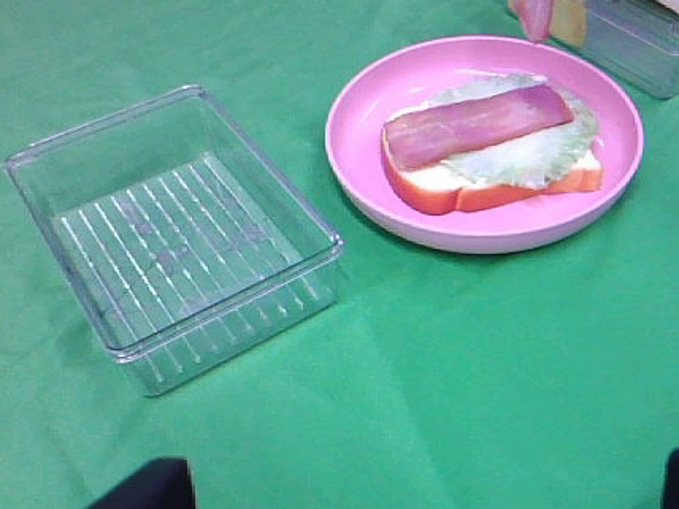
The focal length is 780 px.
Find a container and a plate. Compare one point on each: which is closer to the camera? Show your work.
Container: at (191, 249), depth ≈ 49.6 cm
Plate: at (402, 80), depth ≈ 57.9 cm
Depths: 49.6 < 57.9
Answer: container
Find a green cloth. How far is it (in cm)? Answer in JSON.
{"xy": [425, 468], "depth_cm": 39.6}
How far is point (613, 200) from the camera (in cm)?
48.7
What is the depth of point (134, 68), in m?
0.630
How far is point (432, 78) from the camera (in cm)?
58.5
